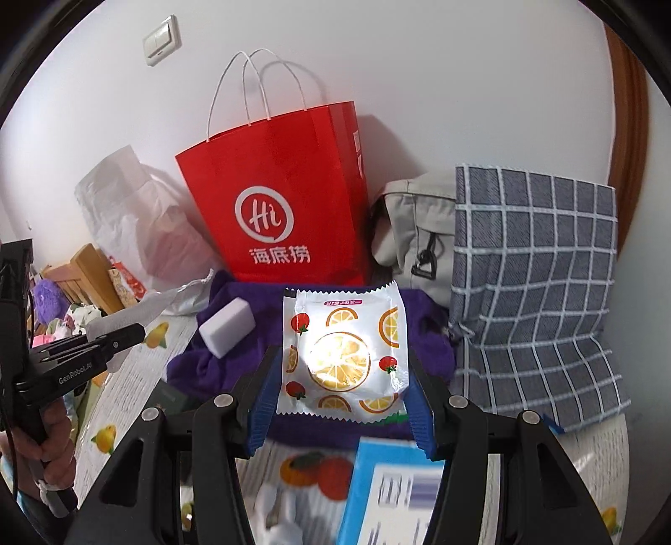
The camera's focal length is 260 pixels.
Question: At what distance from the camera does the point at (x=248, y=218) appear?
Answer: 12.7in from the camera.

Question: Which one is deeper in the image, the point at (x=359, y=373) or the point at (x=182, y=104)?
Answer: The point at (x=182, y=104) sits farther back.

Question: Distance of the point at (x=513, y=109) from the lens?
Answer: 9.8in, roughly.

Question: Assess if the point at (x=301, y=325) is at a larger distance from the camera than the point at (x=495, y=155).
Answer: No.

Question: Camera-to-point at (x=235, y=128) range?
Answer: That's 13.3in.

